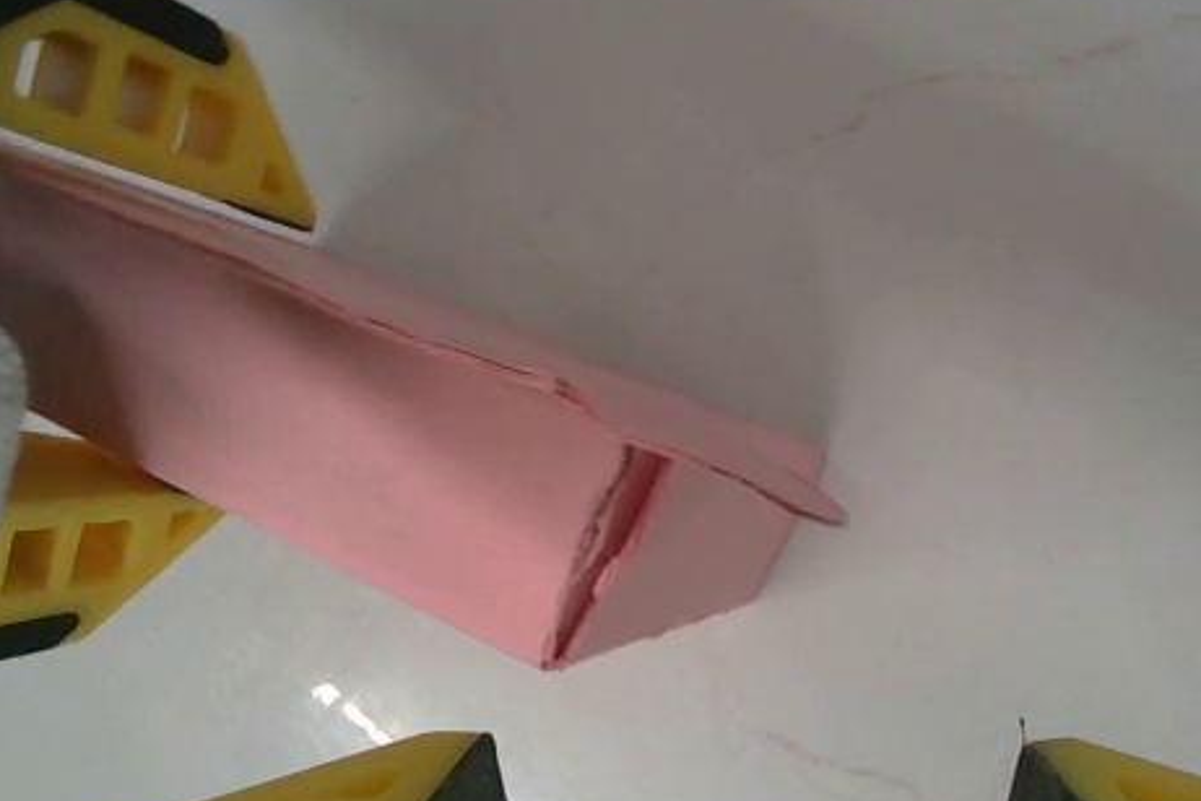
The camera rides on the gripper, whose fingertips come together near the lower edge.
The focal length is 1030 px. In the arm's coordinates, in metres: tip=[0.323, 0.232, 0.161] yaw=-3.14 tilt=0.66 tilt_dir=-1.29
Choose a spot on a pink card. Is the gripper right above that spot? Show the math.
Pink card: pixel (529, 495)
Where the gripper would land: (883, 665)
Offset right in the image ~ -0.039 m
Offset up in the image ~ 0.029 m
Image right, in the arm's axes = (cos(yaw), sin(yaw)) = (cos(-3.14), sin(-3.14)) = (-1.000, -0.002)
Image up, in the arm's axes = (-sin(yaw), cos(yaw)) = (0.002, -1.000)
Move = offset right * image right + offset up * image up = -0.039 * (-1.000, -0.002) + 0.029 * (0.002, -1.000) = (0.039, -0.029) m
Goal = tip + move = (0.323, 0.232) + (0.039, -0.029) = (0.362, 0.203) m
Length of the move = sqrt(0.039**2 + (-0.029)**2) = 0.049 m
Lined up (within 0.02 m)? 0.049 >= 0.02, so no
